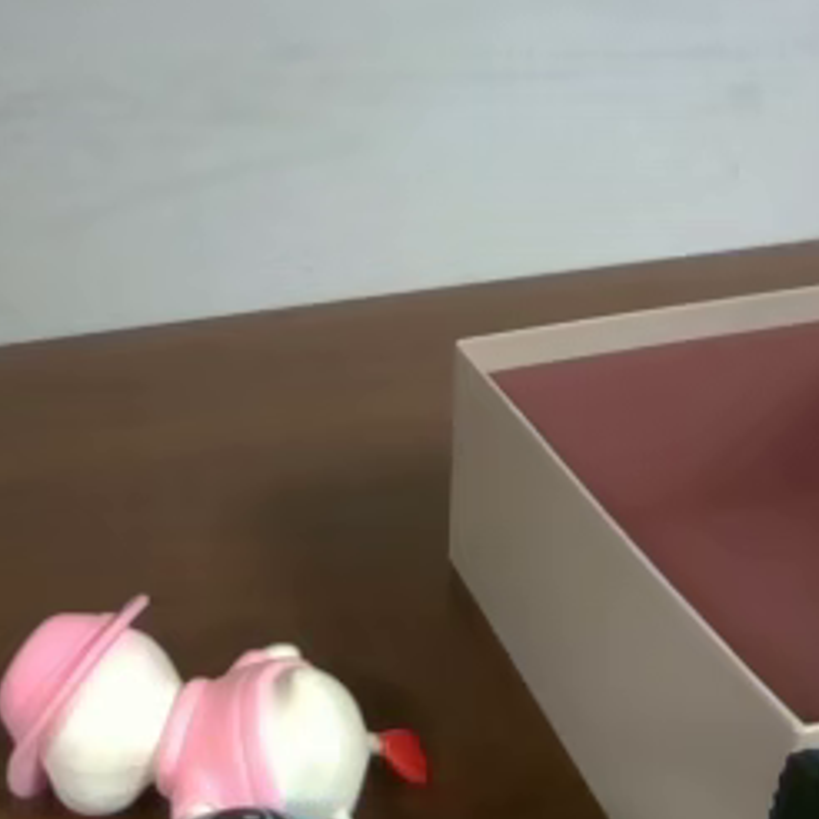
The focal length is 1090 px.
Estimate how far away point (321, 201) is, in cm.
62.1
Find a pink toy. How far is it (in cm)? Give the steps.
Pixel: (248, 740)
Endpoints: (4, 673), (361, 780)
Apparent size = √((361 - 4)² + (780 - 673)²) = 373 px
True size ≈ 10.4 cm
Depth = focal length · true size / apparent size = 1090 · 10.4 / 373 = 30.4 cm
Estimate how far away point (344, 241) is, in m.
0.634
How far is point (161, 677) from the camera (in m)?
0.308
